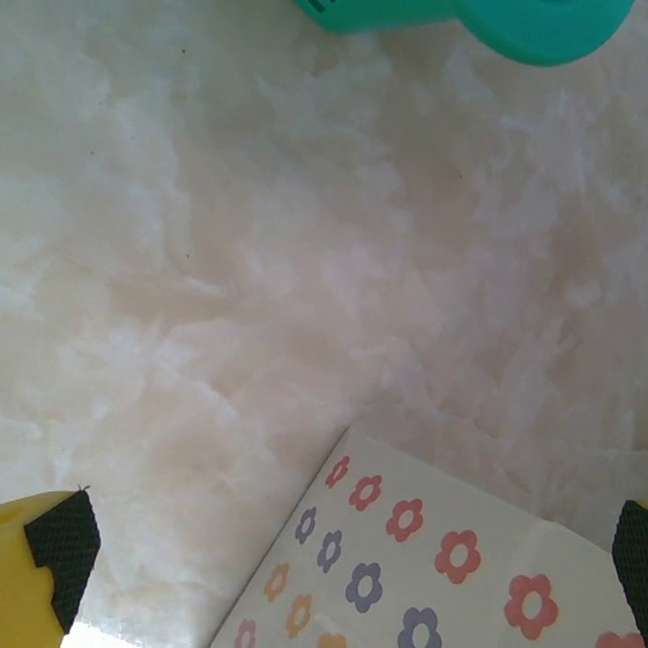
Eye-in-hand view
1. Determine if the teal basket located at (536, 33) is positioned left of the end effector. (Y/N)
N
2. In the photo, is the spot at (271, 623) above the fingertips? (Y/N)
N
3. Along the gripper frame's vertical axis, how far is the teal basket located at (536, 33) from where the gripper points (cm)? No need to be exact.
8 cm up
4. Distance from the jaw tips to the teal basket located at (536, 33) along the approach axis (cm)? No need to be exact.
7 cm
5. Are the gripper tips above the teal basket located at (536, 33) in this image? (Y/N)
N
